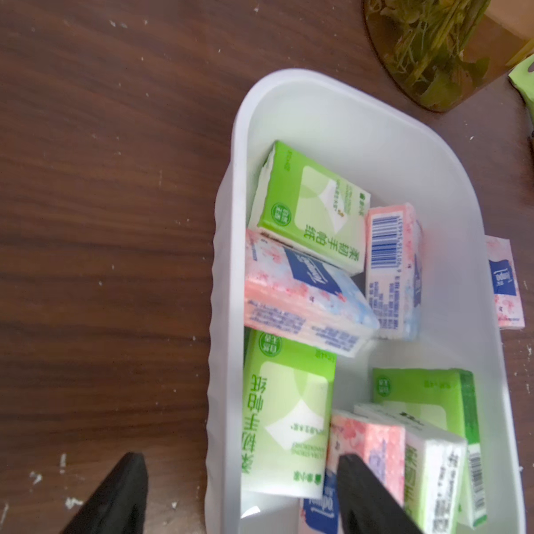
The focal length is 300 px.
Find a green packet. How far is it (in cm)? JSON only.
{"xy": [309, 208], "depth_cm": 17.6}
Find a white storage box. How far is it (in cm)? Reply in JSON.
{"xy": [369, 141], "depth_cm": 17.8}
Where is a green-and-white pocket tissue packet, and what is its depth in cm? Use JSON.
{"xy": [289, 373], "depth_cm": 15.2}
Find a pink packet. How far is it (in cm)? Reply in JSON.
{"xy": [502, 268], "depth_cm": 26.0}
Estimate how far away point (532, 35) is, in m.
0.23
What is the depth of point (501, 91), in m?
0.38
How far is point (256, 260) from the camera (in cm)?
13.7
